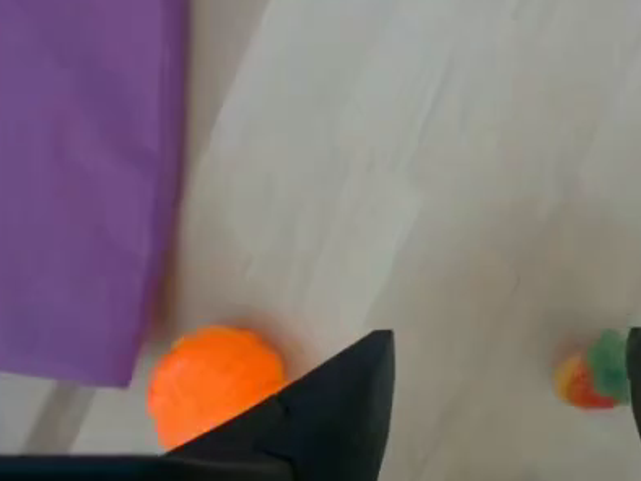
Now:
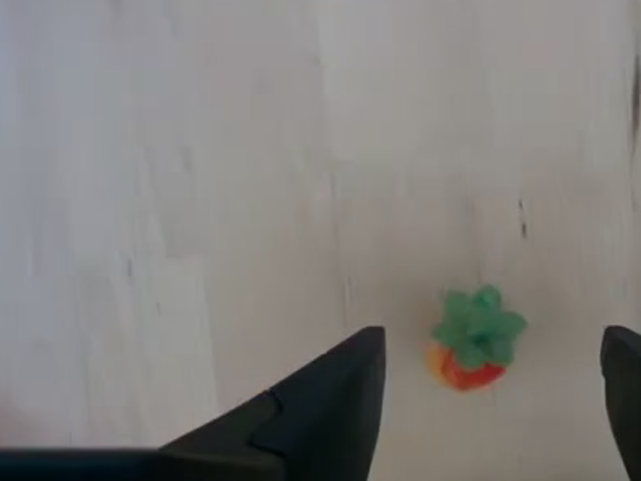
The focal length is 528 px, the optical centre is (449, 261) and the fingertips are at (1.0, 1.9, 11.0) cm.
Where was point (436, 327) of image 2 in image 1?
[585, 355]
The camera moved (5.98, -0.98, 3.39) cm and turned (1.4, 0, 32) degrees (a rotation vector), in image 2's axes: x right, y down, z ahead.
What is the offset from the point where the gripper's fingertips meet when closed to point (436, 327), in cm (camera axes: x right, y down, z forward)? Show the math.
Same point in image 1: (585, 355)
Lens distortion: small
With the camera's turn undone = (585, 355) rotated by (-1.4, 0, -32) degrees = (618, 281)
Disparity in x = 618 − 436 = 182 px
Pixels from centre = 618 − 449 = 169 px
Depth = (focal length × move right − pixels from centre × move ahead) ÷ disparity = (528 × 5.98 − 169 × 3.39) ÷ 182 = (3157.44 − 572.91) ÷ 182 = 2584.53 ÷ 182 = 14.2 cm
Right of the camera = (x − centre x) × depth ÷ focal length = (436 − 449) × 14.2 ÷ 528 = -0.3 cm
Down from the camera = (y − centre y) × depth ÷ focal length = (327 − 261) × 14.2 ÷ 528 = 1.8 cm
Offset = (right, down, depth) − fingertips = (-0.3, 1.8, 14.2) − (1.0, 1.9, 11.0) = (-1.3, -0.1, 3.2) cm
Would the fingertips close on that exact spot? no
